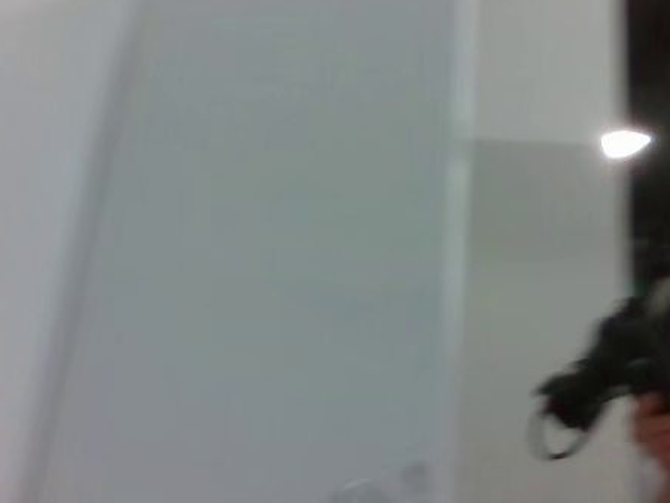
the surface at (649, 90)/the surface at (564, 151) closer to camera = surface at (564, 151)
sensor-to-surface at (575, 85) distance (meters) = 1.97
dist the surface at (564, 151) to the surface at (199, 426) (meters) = 1.25
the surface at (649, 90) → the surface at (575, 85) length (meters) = 2.39
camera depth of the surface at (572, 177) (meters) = 1.88
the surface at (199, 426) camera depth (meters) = 0.87
